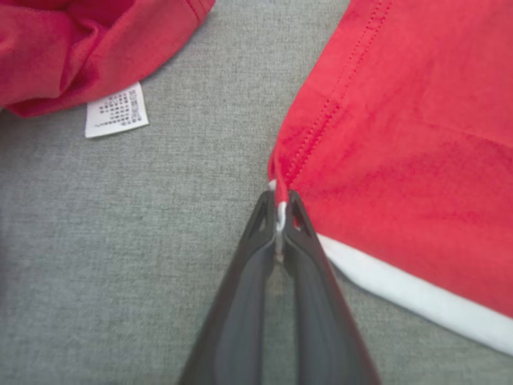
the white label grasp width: 0.026 m
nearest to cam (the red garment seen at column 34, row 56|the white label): The red garment
